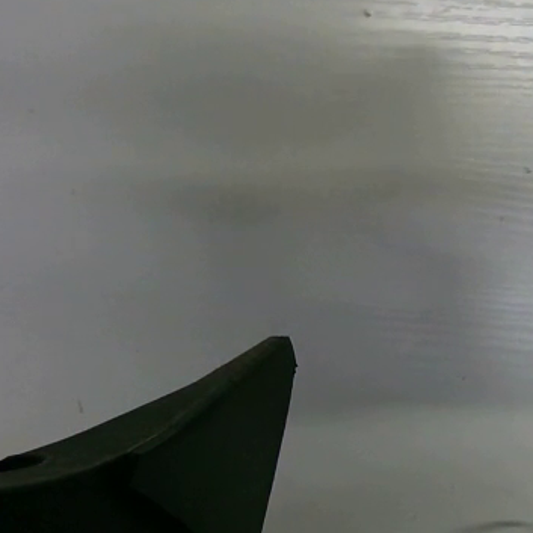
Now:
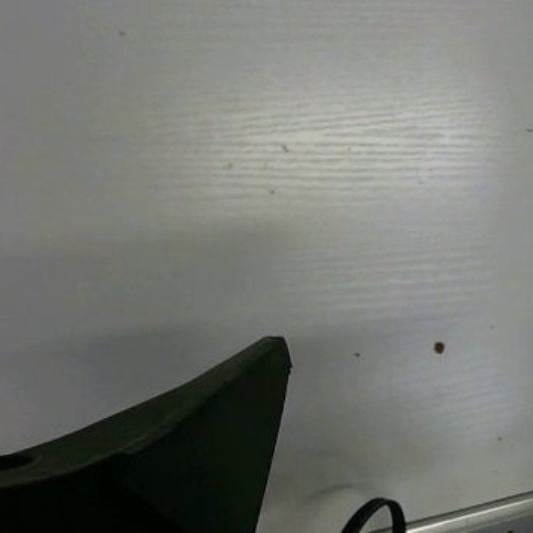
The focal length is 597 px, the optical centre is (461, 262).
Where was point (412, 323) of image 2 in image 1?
out of view
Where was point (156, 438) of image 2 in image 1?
on the gripper
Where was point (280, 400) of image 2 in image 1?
on the gripper
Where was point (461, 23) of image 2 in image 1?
out of view
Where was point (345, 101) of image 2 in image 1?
out of view
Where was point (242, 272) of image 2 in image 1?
[454, 303]
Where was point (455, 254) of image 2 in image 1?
out of view
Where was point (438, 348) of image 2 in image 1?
out of view
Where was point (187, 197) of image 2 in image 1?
[411, 214]
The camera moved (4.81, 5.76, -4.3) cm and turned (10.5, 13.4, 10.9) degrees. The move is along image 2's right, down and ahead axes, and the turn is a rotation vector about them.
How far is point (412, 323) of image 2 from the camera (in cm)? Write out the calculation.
In image 1: out of view, so can't triangulate
Estimated depth ≈ 28.9 cm
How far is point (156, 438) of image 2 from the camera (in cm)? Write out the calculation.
In image 1: it moves with the camera, so can't triangulate
Estimated depth ≈ 8.4 cm
